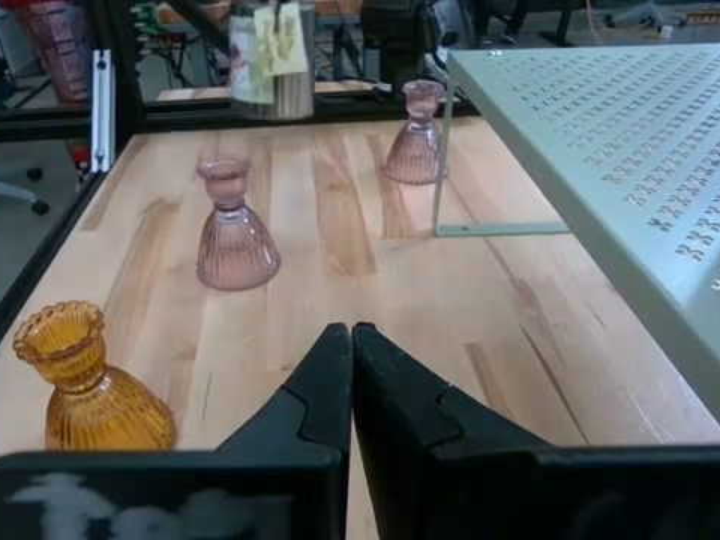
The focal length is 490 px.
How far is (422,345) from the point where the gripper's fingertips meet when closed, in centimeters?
22.4

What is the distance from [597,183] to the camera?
7.42 inches

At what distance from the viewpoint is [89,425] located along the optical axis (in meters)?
0.222

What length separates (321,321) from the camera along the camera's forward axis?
344mm

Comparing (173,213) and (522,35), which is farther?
(522,35)

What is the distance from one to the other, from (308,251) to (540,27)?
14.891 feet

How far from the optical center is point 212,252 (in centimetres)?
36.5

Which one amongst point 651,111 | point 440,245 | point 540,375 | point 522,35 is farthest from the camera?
point 522,35

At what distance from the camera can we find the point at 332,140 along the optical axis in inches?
23.56

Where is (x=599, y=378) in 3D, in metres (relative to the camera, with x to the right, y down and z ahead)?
(0.144, 0.066, 0.310)

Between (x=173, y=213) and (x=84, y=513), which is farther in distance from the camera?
(x=173, y=213)

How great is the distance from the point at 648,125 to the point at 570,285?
16.8cm

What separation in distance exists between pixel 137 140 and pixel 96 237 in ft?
0.741

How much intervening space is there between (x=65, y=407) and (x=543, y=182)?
0.236m

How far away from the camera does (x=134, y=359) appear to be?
31.1 centimetres

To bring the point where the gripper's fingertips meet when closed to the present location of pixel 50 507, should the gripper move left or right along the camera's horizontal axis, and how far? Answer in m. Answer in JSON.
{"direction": "left", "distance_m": 0.022}

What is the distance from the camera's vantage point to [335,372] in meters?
0.081

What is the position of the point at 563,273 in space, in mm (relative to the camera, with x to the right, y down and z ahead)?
(155, 3, 394)

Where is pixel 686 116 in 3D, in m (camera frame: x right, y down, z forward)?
(0.154, -0.073, 0.246)

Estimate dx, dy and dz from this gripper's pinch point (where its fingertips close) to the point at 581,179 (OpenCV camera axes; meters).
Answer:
(0.082, -0.052, 0.081)

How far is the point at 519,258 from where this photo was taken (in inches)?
16.05

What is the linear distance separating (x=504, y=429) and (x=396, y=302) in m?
0.297

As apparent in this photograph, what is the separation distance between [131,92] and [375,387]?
630 mm

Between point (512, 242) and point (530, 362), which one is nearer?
point (530, 362)

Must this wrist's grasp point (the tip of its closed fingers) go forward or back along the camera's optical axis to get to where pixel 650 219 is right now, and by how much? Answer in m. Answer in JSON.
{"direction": "forward", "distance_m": 0.059}

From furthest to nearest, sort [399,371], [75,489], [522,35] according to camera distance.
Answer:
1. [522,35]
2. [399,371]
3. [75,489]

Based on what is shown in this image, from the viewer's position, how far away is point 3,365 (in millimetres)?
300
